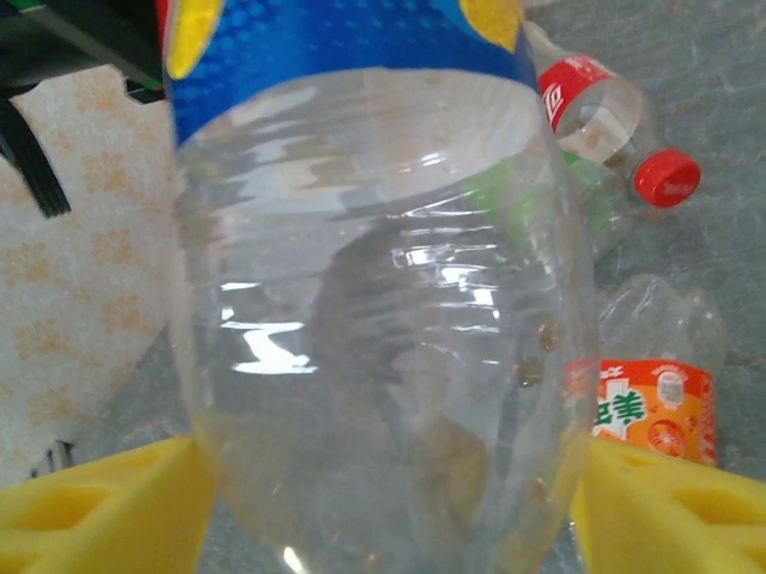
Cutting a taut straight cable from the camera to each object, which object, the orange-label bottle at (654, 401) or the red-capped bottle at (597, 118), gets the shorter cable?
1) the orange-label bottle 2) the red-capped bottle
Answer: 1
Suppose the planner flips the frame vertically. Which side, left or right, holds the orange-label bottle at (654, 401)?
1) left 2) right
Answer: 2
If the photo is cropped starting at the upper edge, would the orange-label bottle at (654, 401) be removed before the red-capped bottle at (597, 118)?
1) no 2) yes
Answer: 1
